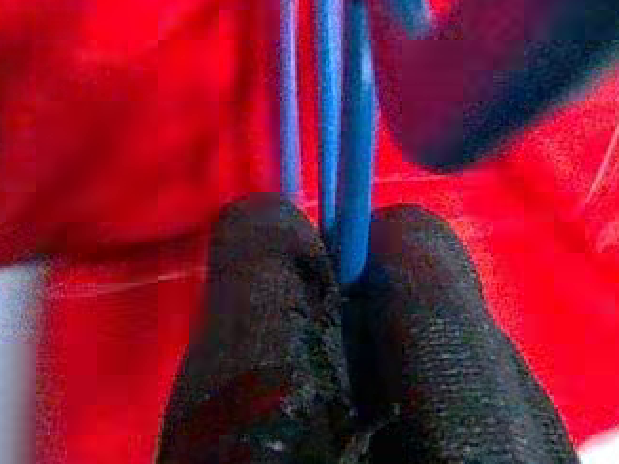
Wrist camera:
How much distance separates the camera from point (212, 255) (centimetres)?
About 8.0 centimetres

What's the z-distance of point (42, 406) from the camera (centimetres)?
About 14.0 centimetres

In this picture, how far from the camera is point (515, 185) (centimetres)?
About 21.3 centimetres

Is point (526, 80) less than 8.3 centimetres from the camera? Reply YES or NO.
YES

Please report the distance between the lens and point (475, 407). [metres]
About 0.062 metres

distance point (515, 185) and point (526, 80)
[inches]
About 6.5 inches

